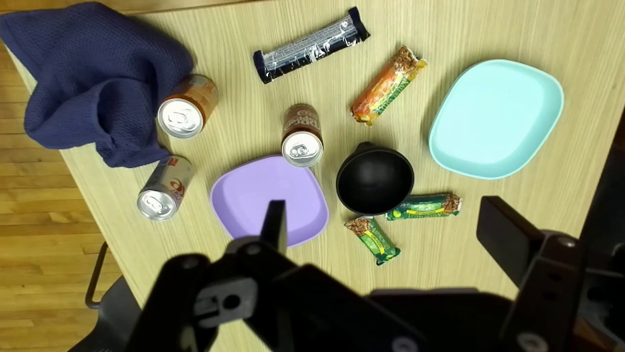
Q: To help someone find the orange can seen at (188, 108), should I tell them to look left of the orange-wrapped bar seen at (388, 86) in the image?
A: yes
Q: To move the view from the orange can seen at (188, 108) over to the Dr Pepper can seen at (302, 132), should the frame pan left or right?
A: right
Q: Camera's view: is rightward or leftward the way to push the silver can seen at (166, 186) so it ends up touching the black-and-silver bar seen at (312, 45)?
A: rightward
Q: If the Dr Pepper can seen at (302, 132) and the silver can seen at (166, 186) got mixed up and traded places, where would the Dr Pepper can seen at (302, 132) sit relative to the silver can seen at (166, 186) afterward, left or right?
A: left
